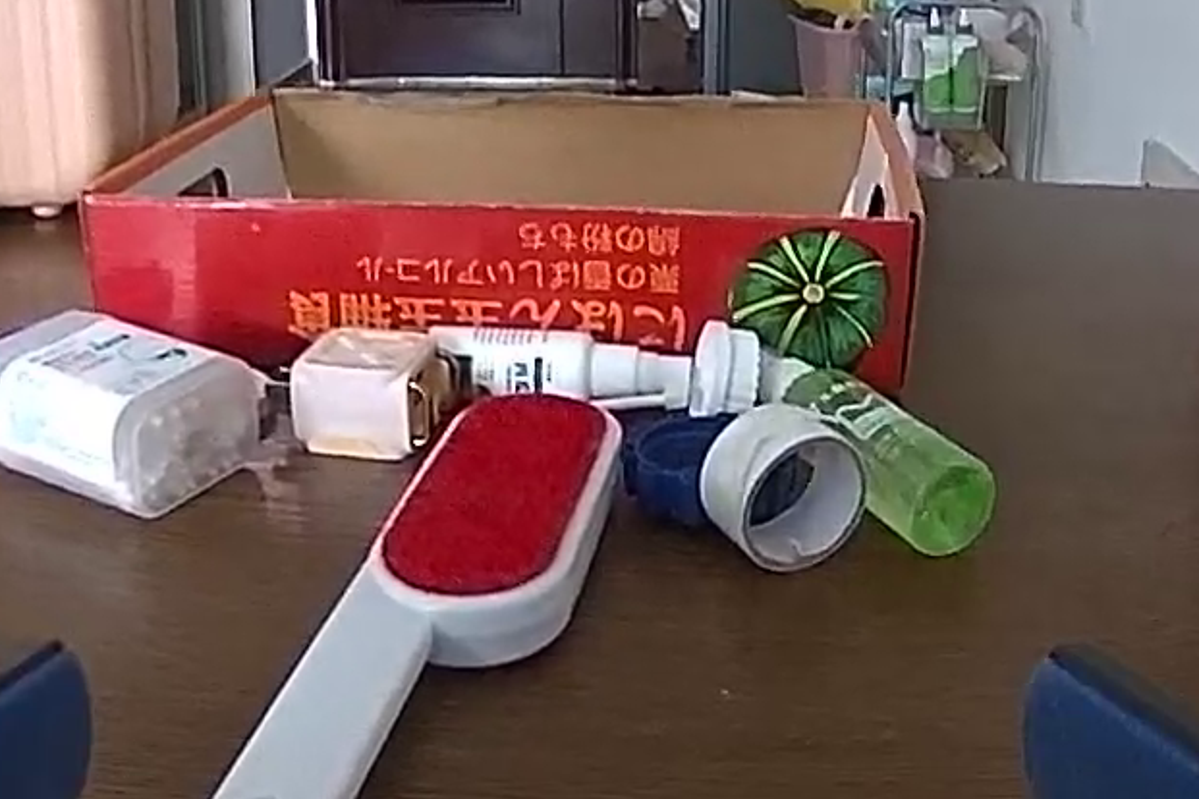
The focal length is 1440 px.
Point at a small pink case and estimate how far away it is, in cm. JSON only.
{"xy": [367, 396], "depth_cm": 49.5}
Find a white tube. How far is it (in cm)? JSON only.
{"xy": [560, 363], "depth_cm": 52.8}
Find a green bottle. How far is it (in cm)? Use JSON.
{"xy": [898, 464], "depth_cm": 43.1}
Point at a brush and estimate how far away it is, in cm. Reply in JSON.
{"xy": [435, 605], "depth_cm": 36.6}
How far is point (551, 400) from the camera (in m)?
0.477
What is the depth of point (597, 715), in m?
0.358
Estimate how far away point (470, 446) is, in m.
0.443
